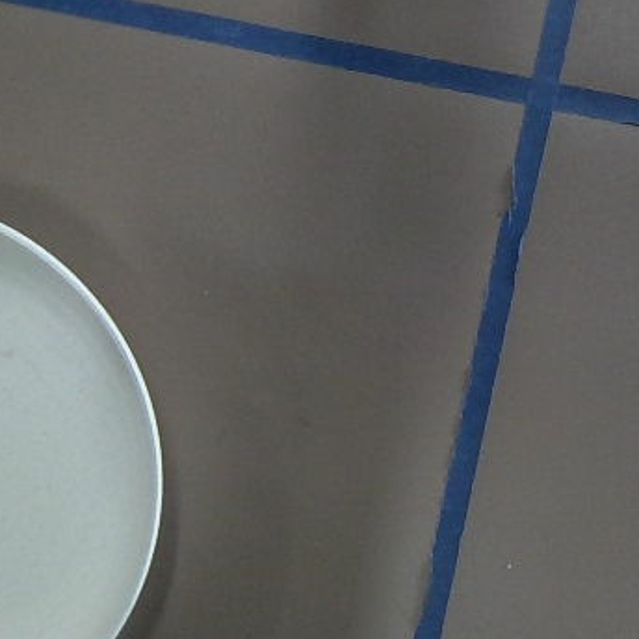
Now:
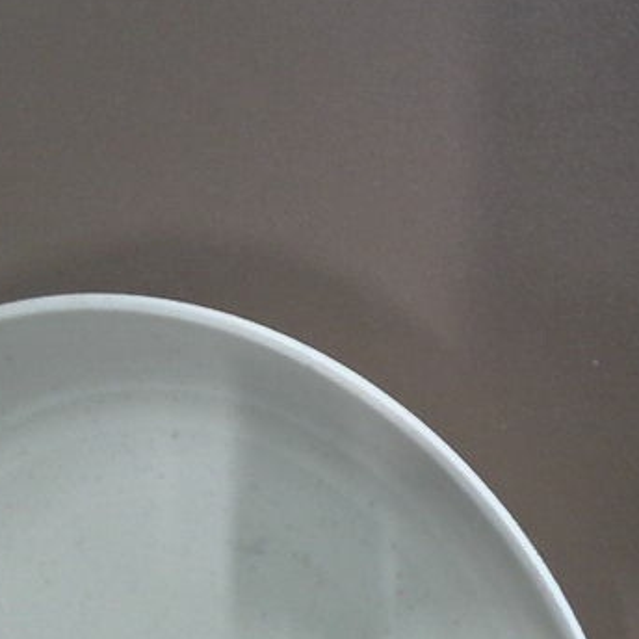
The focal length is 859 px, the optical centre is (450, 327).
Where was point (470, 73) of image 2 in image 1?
[173, 129]
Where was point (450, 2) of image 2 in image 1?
[170, 89]
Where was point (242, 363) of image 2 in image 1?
[15, 254]
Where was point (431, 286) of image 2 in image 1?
[131, 236]
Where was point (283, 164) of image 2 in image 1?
[63, 151]
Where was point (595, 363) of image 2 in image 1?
[205, 293]
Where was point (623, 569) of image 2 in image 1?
[198, 398]
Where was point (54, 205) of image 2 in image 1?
out of view
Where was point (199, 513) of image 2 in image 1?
out of view
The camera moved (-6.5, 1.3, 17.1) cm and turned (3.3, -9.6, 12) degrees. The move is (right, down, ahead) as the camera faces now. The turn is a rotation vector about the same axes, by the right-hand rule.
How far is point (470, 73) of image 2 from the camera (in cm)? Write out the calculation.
In image 1: (173, 129)
Lens distortion: small
With the camera's turn undone = (173, 129) rotated by (-3.3, 9.6, -12) degrees = (298, 231)
Parallax in x = 298 - 470 = -172 px
Pixels from centre = 298 - 450 = -152 px
Depth = (focal length * move right - pixels from centre * move ahead) / parallax = (859 * (-6.5) - (-152) * 17.1) / (-172) = (-5583.5 - (-2599.2)) / (-172) = -2984.3 / (-172) = 17.4 cm
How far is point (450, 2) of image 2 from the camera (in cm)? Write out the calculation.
In image 1: (170, 89)
Lens distortion: small
With the camera's turn undone = (170, 89) rotated by (-3.3, 9.6, -12) degrees = (288, 195)
Parallax in y = 195 - 2 = 193 px
Pixels from centre = 195 - 327 = -132 px
Depth = (focal length * move down - pixels from centre * move ahead) / parallax = (859 * 1.3 - (-132) * 17.1) / 193 = (1116.7 - (-2257.2)) / 193 = 3373.9 / 193 = 17.5 cm
